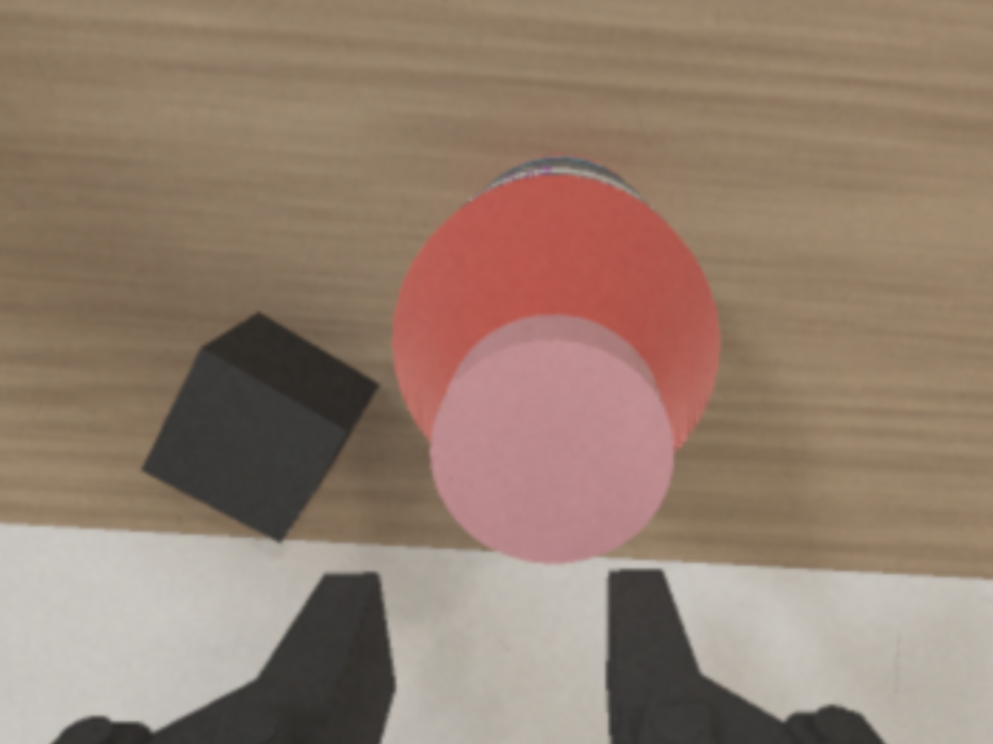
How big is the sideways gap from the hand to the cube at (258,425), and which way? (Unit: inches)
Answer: 3.0 in to the left
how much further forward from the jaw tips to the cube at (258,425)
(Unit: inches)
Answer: 4.5 in
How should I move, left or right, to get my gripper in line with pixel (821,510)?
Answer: right
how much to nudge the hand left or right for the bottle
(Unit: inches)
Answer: 0.3 in to the right
